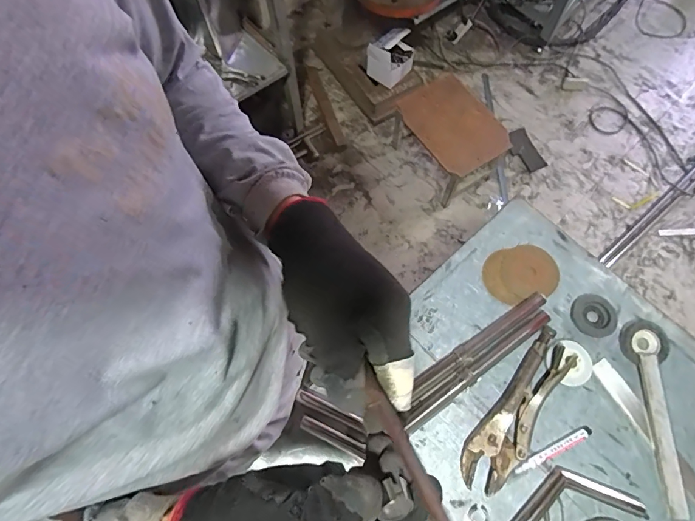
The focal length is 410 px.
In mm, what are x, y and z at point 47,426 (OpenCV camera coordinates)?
(-148, 82, 213)

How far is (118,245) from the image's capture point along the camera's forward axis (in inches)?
8.82

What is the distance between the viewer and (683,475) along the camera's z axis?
0.496 meters

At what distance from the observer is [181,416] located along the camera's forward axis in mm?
315

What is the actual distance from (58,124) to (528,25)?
232.8cm

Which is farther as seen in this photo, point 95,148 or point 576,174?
point 576,174

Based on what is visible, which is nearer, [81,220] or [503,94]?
[81,220]

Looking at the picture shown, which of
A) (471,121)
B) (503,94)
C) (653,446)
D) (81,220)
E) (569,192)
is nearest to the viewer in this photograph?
(81,220)

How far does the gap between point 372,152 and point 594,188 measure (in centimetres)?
94.1

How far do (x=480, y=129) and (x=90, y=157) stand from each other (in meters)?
1.475

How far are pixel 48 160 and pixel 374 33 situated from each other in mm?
1906

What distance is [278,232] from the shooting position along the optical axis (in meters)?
0.334

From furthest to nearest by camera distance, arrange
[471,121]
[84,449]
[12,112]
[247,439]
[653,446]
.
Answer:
1. [471,121]
2. [653,446]
3. [247,439]
4. [84,449]
5. [12,112]

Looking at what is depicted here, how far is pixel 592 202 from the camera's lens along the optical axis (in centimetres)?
162.7

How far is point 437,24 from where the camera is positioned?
2.080 metres

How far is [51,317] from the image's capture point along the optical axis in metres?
0.200

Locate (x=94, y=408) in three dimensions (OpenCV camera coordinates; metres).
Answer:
(-0.140, 0.083, 0.238)

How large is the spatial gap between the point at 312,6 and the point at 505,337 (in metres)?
2.094

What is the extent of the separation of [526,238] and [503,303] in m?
0.115

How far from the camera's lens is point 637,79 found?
1.929m

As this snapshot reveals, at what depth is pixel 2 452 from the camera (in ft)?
0.649

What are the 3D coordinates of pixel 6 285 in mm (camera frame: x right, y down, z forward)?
(-142, 11, 182)
